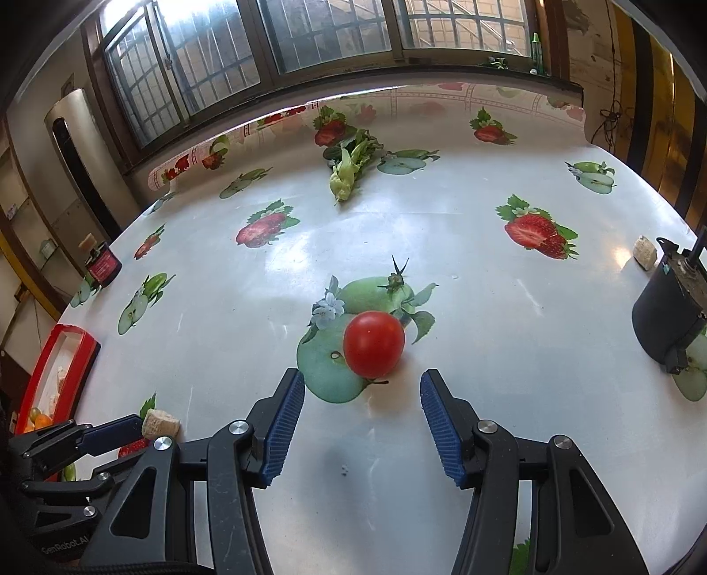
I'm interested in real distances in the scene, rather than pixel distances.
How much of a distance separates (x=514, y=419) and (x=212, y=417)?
0.567ft

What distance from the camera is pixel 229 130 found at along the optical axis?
365 mm

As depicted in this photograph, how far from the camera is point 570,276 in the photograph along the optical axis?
0.513 ft

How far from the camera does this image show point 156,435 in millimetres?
117

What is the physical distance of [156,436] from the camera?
11.7cm

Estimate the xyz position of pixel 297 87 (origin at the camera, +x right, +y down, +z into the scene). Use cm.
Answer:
(-28.2, -96.1, 90.0)

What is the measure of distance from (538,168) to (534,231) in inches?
6.07

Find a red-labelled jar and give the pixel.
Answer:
(104,266)

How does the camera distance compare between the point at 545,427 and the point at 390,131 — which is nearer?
the point at 545,427

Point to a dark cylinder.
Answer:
(667, 319)

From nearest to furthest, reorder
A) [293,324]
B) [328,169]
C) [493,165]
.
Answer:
1. [293,324]
2. [493,165]
3. [328,169]

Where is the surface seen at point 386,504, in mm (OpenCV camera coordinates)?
(12, 91, 100)

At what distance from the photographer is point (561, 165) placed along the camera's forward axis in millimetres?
262

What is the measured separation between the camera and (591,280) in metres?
0.15

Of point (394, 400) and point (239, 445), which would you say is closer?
point (239, 445)

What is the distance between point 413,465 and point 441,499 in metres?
0.02

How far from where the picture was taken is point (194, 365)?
0.559 feet

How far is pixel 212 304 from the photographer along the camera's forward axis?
20.7cm

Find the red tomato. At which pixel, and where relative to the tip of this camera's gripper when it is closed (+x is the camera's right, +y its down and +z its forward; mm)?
[374,343], offset (5, -18, 0)

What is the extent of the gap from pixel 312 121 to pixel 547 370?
487mm
